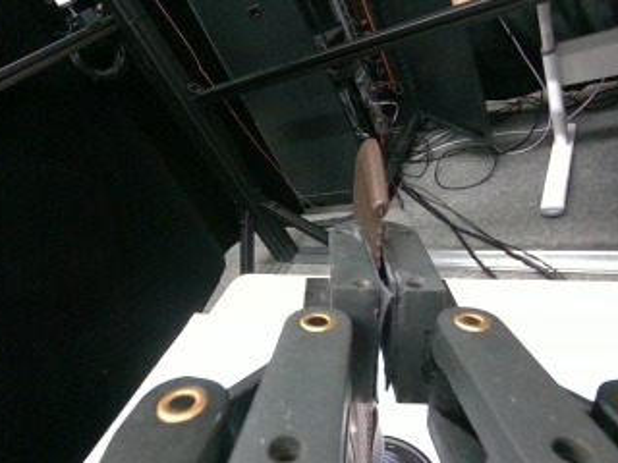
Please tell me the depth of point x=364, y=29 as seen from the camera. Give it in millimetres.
1807

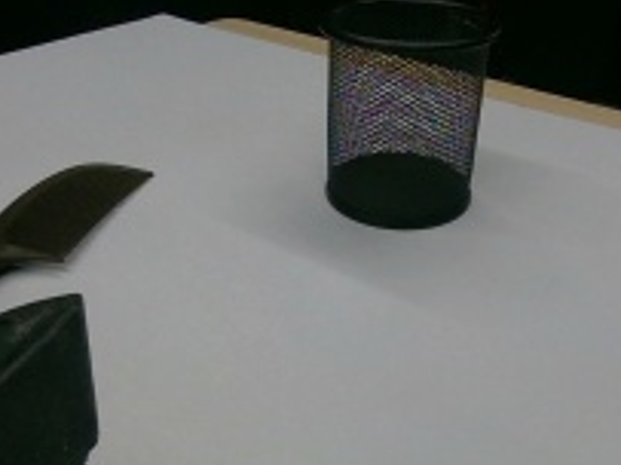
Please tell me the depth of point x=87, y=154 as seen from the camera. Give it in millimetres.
429

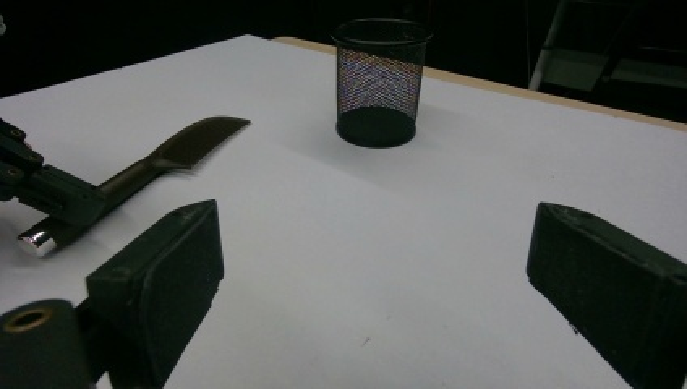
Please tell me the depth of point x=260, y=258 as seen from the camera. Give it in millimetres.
232

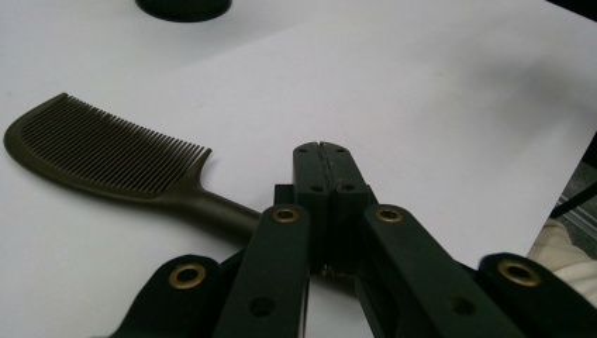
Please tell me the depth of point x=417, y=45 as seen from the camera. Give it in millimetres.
287

